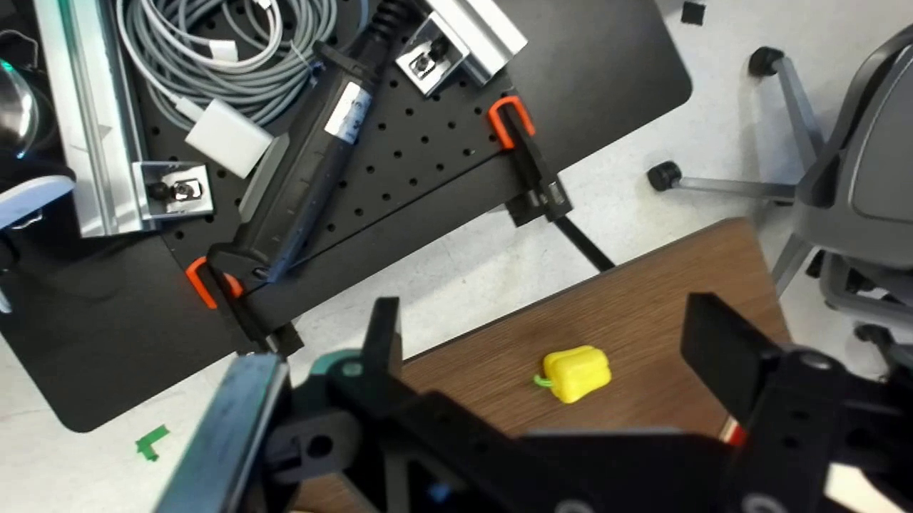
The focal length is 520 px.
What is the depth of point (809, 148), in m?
1.16
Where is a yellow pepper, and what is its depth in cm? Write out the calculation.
Position in the image: (577, 372)
Opposite edges: (546, 387), (605, 354)
Size in pixels = √((605 − 546)² + (387 − 354)²) = 68 px
Physical size ≈ 6.6 cm
Depth = focal length × physical size / size in pixels = 520 × 6.6 / 68 = 50.5 cm
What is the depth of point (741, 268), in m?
0.56
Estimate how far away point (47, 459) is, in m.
1.10
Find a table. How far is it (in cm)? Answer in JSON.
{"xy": [656, 307], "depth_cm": 54.6}
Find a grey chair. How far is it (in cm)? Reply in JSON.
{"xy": [884, 171], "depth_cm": 82.1}
